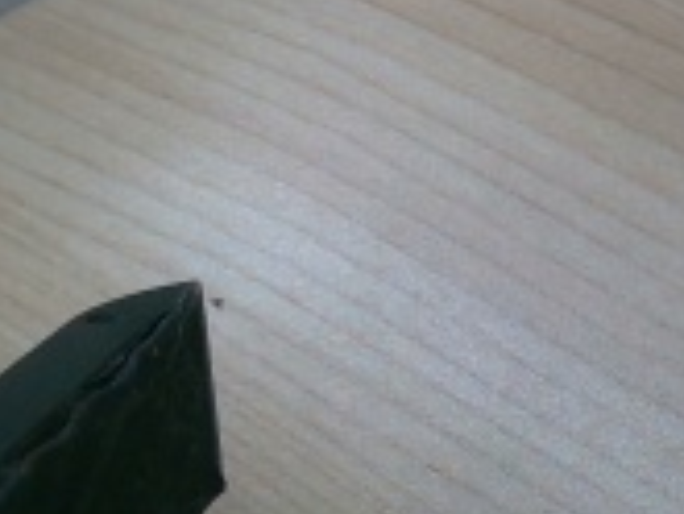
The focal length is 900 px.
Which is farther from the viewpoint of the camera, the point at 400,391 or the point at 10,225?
the point at 10,225

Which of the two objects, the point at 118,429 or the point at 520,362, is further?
the point at 520,362

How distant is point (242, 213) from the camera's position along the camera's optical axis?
14.7cm

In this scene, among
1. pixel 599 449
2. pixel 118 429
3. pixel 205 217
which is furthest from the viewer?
pixel 205 217

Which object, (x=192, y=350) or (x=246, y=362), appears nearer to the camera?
(x=192, y=350)

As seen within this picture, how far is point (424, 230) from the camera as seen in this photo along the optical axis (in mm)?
139

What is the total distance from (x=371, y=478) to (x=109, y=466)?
5.8 cm

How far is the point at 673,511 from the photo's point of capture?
0.117 m

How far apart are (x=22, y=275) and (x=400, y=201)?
0.191ft

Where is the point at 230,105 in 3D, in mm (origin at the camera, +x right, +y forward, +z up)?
(-17, 154, 25)

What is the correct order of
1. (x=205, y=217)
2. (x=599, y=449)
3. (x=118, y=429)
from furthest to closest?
1. (x=205, y=217)
2. (x=599, y=449)
3. (x=118, y=429)

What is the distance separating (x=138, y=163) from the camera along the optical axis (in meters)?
0.153

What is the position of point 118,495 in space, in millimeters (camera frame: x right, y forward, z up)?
(-17, 77, -19)

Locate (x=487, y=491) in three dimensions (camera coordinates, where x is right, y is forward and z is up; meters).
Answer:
(0.020, 0.123, -0.032)

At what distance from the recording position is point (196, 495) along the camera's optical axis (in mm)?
89

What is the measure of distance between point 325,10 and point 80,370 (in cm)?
9.7

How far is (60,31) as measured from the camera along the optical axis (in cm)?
16.6

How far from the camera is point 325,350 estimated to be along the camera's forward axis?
0.445 ft

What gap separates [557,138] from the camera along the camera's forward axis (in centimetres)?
14.0

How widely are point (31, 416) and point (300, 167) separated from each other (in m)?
0.083

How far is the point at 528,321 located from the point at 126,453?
0.069 meters

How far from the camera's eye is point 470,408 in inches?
5.04

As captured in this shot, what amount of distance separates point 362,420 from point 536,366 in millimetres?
26
